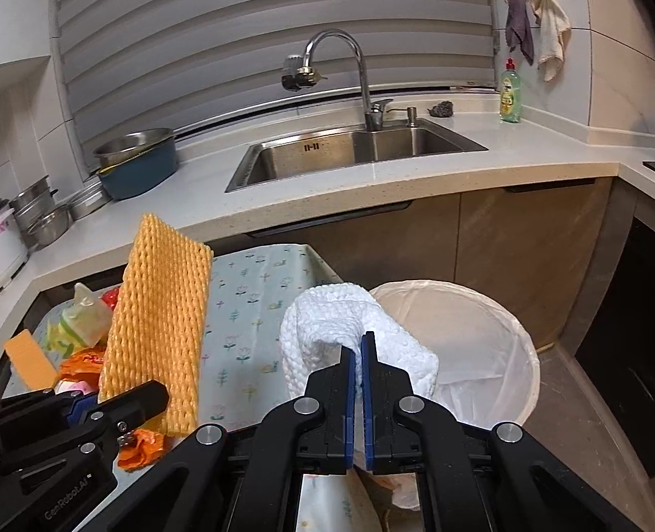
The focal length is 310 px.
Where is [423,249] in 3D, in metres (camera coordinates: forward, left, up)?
(0.611, -0.194, 0.034)

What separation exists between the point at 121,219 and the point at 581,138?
4.114 feet

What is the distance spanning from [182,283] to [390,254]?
1.555ft

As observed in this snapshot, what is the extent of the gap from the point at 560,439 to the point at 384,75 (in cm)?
138.9

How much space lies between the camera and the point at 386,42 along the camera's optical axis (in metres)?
0.858

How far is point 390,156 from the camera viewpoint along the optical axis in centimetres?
92.3

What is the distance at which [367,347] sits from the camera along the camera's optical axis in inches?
4.44

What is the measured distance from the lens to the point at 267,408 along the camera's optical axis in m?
0.278

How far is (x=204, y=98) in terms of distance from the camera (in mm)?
910

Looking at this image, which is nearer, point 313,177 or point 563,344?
point 313,177

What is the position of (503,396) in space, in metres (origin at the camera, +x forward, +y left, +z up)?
(0.324, -0.217, -0.166)

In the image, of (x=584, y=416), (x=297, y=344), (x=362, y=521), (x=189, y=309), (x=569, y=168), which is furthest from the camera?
(x=584, y=416)

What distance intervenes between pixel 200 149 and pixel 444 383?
3.287 feet

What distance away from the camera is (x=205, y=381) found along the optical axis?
31.6 centimetres

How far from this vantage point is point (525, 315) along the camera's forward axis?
0.796 m

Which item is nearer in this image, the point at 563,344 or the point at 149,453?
the point at 149,453

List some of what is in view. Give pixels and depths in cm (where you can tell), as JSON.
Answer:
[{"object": "round white-lined trash bin", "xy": [520, 335], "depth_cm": 30.9}, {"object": "crumpled white foam net", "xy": [353, 326]}]

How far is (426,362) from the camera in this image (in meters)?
0.129
